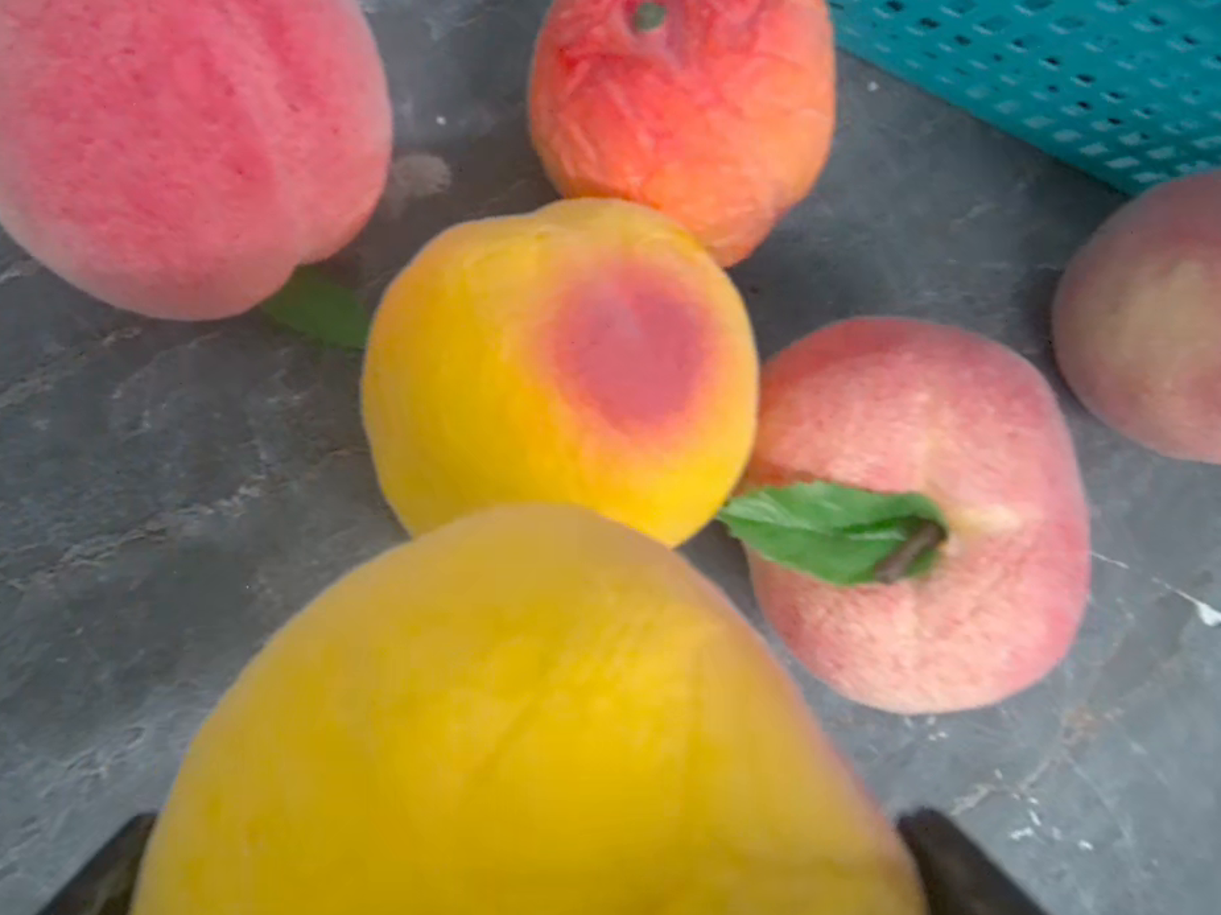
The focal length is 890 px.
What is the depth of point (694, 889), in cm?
6.7
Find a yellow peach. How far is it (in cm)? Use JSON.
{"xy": [533, 852], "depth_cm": 6.7}
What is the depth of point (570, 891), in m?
0.07
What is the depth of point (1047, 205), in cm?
28.2
